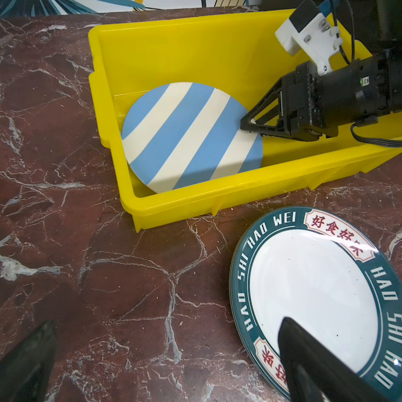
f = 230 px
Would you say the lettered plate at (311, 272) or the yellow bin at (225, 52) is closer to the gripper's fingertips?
lettered plate

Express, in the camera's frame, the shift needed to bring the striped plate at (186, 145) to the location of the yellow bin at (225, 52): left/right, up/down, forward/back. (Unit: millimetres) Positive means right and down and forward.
(63, -144, 30)

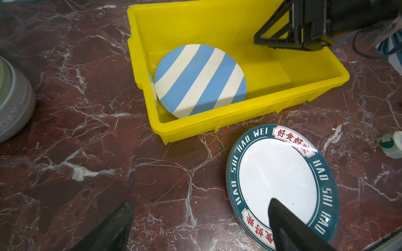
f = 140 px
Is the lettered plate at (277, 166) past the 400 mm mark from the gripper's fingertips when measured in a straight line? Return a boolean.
False

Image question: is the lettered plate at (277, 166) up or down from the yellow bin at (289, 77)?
down

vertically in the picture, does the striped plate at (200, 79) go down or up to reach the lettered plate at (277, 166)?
down

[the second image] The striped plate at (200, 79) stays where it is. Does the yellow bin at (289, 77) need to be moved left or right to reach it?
left

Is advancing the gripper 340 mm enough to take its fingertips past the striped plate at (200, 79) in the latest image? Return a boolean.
True

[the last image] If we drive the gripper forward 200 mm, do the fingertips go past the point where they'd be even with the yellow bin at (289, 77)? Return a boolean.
False

